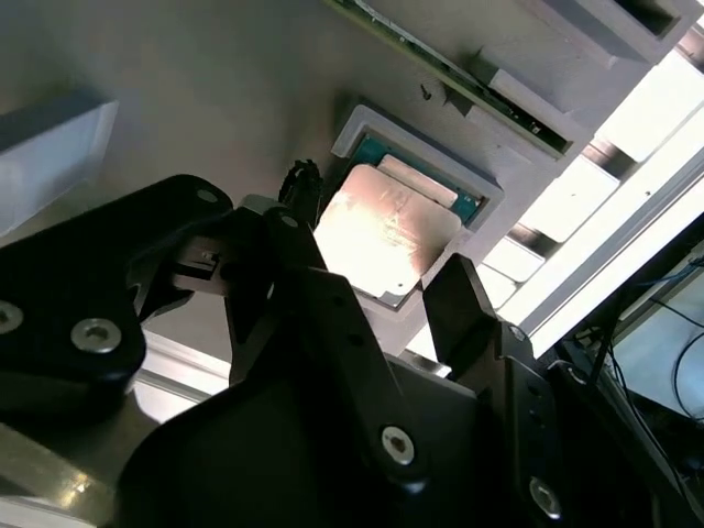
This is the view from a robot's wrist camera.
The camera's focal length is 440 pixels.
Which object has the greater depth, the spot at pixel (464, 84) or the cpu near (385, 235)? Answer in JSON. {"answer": "cpu near (385, 235)"}
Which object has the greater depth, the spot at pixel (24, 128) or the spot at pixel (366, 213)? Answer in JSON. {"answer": "spot at pixel (366, 213)"}
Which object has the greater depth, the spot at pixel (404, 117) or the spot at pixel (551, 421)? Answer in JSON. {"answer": "spot at pixel (404, 117)"}
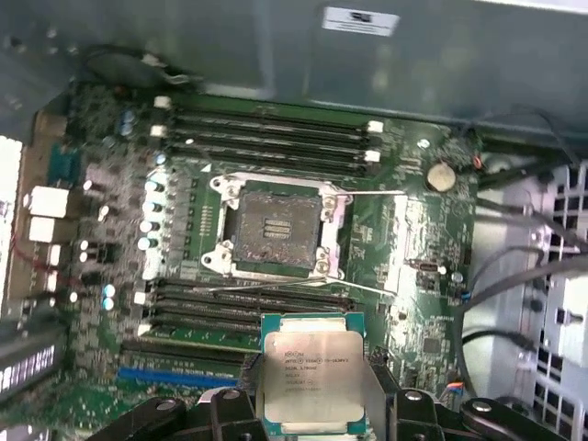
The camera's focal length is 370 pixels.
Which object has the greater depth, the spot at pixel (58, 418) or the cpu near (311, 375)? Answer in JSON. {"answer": "spot at pixel (58, 418)"}
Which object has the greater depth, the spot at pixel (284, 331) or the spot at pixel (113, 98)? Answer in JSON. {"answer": "spot at pixel (113, 98)"}
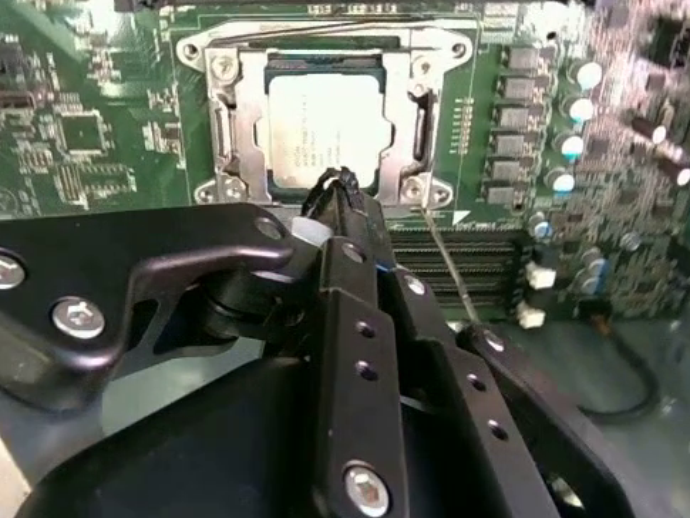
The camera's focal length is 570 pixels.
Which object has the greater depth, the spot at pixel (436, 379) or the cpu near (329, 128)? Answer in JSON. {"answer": "cpu near (329, 128)"}
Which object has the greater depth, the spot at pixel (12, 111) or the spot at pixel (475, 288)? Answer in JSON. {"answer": "spot at pixel (475, 288)"}
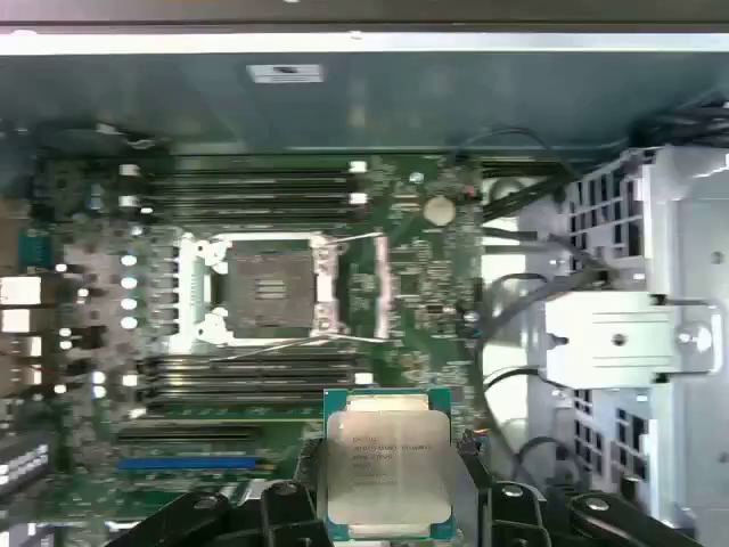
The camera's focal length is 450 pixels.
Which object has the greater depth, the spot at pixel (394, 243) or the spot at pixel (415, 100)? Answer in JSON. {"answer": "spot at pixel (394, 243)"}
